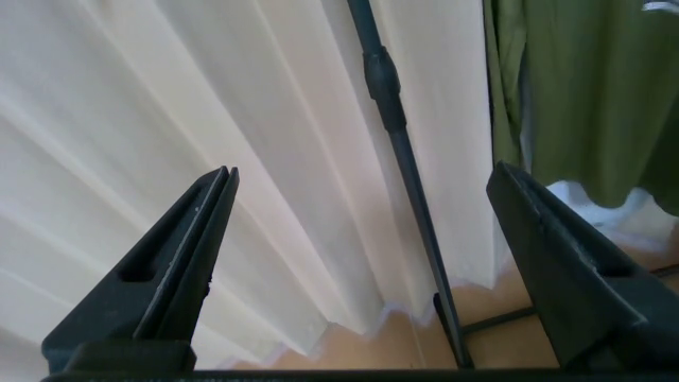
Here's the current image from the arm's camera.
Query: Farther one, the point at (402, 25) or the point at (410, 329)?
a. the point at (410, 329) b. the point at (402, 25)
Result: a
Query: distance from camera to the point at (381, 246)?
a. 71.1 inches b. 153.0 inches c. 15.3 inches d. 33.0 inches
Result: d
Query: Can you tell how far the point at (20, 133) is from the camera?
a. 20.0 inches b. 10.9 inches
Result: a
Query: How much more distant from the viewpoint is the point at (157, 159) than the point at (585, 351)?
a. 39.1 inches b. 80.4 inches c. 19.0 inches d. 165.3 inches
Result: c
Query: Tell me how far into the scene the point at (244, 314) sits, measured from the camera.
a. 36.2 inches b. 18.1 inches c. 72.3 inches
Result: a
